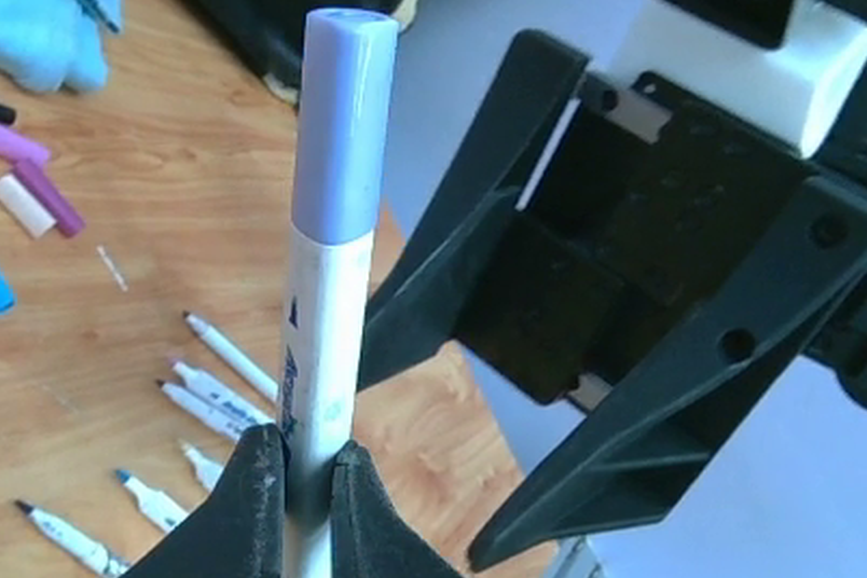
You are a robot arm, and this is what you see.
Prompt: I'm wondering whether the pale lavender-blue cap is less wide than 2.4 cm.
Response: yep

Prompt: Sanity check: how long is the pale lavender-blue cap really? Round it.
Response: 3 cm

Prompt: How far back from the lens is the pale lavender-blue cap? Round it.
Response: 10 cm

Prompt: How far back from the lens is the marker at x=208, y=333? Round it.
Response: 46 cm

